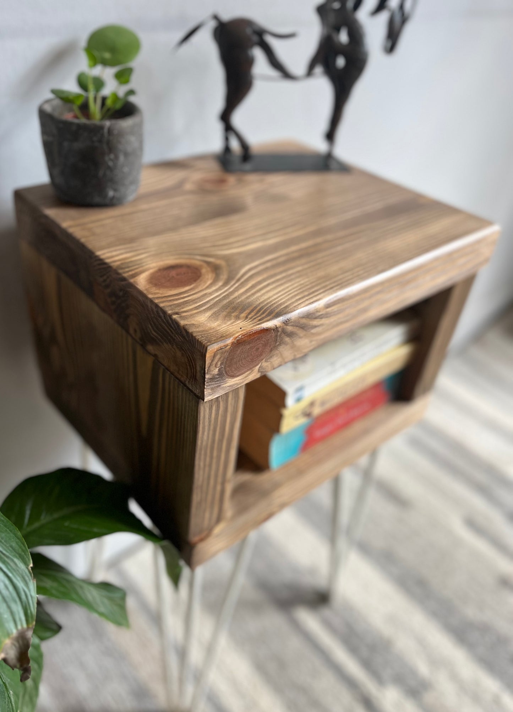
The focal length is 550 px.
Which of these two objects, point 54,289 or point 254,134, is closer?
point 54,289

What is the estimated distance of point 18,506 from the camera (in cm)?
54

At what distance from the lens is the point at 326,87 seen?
95cm

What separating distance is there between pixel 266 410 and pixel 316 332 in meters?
0.15

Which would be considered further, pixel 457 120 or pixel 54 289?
pixel 457 120

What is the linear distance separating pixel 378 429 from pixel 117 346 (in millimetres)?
374

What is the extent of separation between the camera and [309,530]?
128 centimetres

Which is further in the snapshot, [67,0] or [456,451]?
[456,451]

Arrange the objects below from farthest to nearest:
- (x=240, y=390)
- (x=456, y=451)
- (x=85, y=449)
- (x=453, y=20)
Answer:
(x=456, y=451)
(x=453, y=20)
(x=85, y=449)
(x=240, y=390)

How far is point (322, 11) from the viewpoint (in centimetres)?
64

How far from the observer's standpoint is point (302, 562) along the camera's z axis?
122cm

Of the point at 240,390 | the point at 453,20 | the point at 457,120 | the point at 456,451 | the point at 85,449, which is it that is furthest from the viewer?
the point at 456,451

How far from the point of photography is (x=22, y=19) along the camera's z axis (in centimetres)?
57

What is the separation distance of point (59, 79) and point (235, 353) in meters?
0.43

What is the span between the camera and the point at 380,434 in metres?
0.74

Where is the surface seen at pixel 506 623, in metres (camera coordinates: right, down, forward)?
(0.51, 0.55, 1.14)

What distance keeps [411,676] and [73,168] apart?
1.04 m

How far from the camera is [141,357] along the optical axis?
50 cm

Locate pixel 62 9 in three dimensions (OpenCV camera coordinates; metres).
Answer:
(-0.21, -0.37, 0.59)

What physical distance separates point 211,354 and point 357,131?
0.83 m

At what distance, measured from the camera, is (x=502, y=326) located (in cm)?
207

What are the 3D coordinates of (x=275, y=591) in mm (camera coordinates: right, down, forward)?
(39, 493, 1160)

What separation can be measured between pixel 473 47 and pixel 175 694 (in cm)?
138
